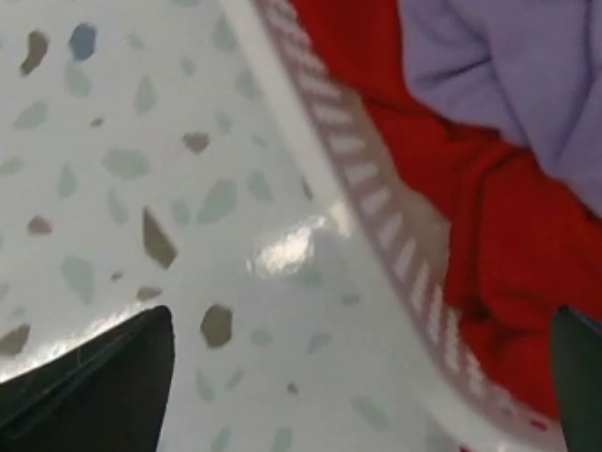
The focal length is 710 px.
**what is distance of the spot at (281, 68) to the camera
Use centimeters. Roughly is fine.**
21 centimeters

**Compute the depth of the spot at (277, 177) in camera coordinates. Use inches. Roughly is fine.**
12 inches

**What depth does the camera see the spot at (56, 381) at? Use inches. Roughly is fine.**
4 inches

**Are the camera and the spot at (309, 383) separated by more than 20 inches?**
No

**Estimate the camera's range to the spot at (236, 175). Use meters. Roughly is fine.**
0.30 meters

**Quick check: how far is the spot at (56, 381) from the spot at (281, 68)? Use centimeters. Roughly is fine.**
13 centimeters

